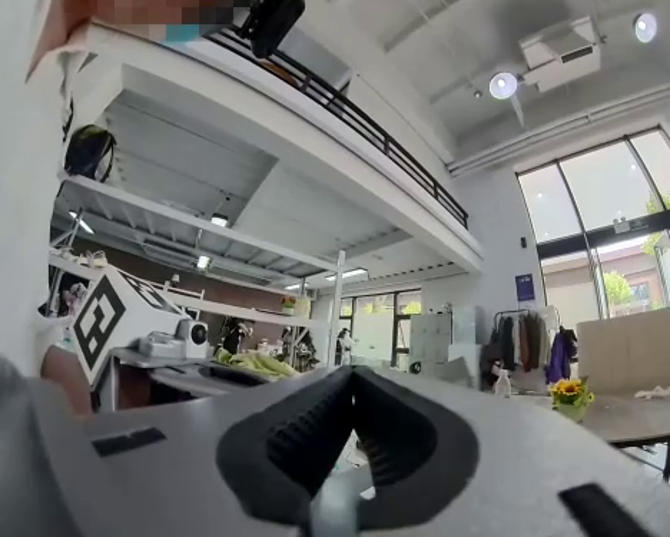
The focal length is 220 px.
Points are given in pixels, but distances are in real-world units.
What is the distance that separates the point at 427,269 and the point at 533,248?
7.063ft

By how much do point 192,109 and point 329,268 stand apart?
5.126 ft

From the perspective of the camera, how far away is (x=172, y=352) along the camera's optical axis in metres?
0.133

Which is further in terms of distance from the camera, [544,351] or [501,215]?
[501,215]

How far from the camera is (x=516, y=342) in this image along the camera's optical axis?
246.6 centimetres

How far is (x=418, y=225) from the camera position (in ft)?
8.035

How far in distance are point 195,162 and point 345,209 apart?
1.875 meters

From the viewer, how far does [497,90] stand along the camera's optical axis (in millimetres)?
2393

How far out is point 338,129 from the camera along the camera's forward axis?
5.447 feet

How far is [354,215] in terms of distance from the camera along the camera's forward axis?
2.846 m

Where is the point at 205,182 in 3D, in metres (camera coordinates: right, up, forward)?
(-1.618, 1.040, 2.374)

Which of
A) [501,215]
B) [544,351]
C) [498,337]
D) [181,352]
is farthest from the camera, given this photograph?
[501,215]

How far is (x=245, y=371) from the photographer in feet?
0.580

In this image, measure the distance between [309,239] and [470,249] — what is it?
279.8 cm

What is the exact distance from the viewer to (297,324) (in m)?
1.393

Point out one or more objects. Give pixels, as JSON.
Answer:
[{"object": "table", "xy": [659, 417]}]

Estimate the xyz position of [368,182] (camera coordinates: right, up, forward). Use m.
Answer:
(0.317, 0.828, 1.965)

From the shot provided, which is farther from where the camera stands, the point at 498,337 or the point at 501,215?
the point at 501,215
